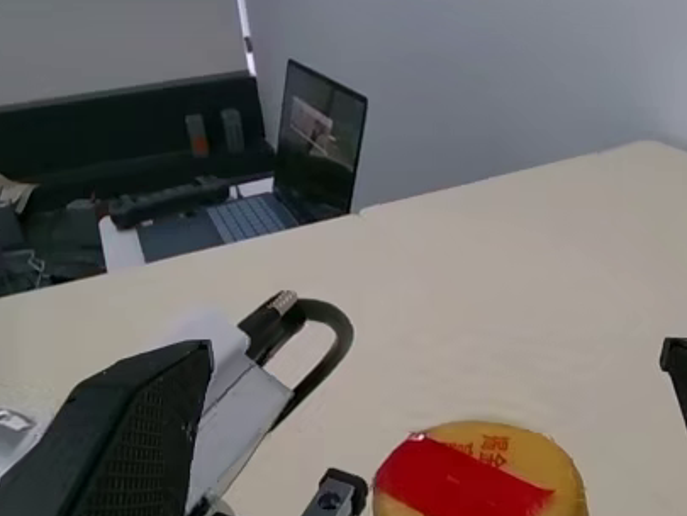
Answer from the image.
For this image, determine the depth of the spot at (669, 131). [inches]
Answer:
30.4 in.
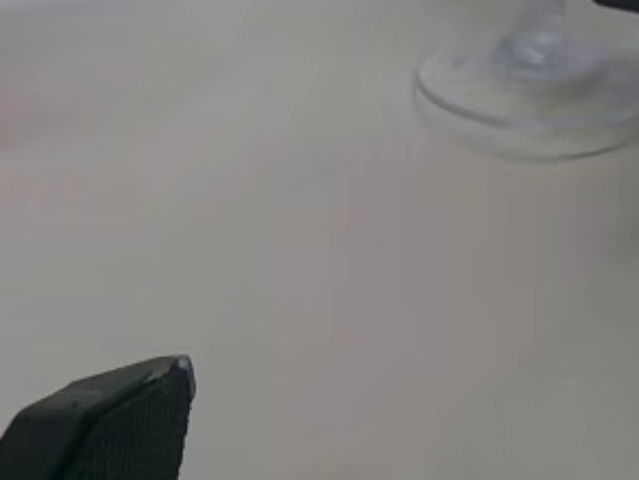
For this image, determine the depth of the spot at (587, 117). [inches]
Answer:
9.0 in.
